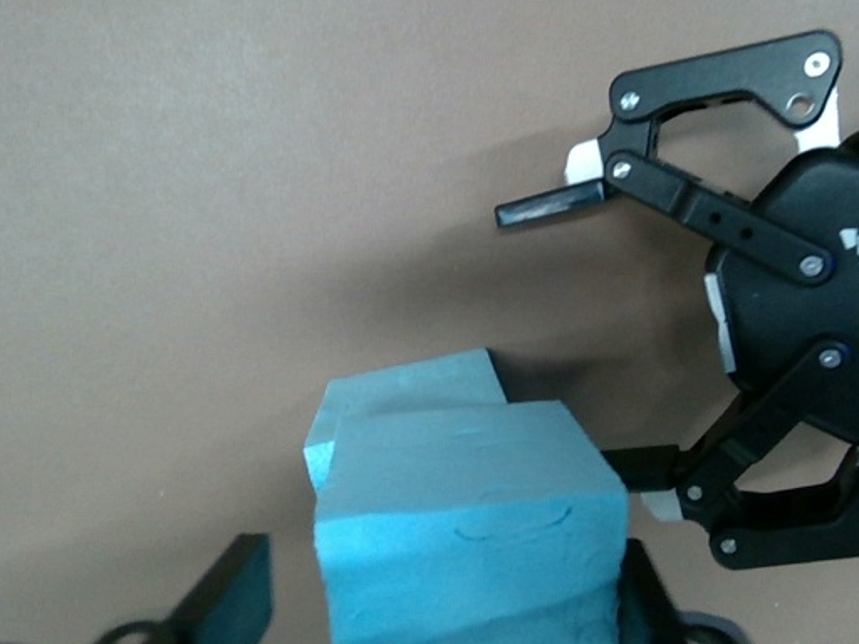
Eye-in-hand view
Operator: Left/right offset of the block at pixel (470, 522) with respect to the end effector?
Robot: About 0.8 centimeters right.
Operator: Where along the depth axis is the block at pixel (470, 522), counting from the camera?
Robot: 12.6 centimeters.
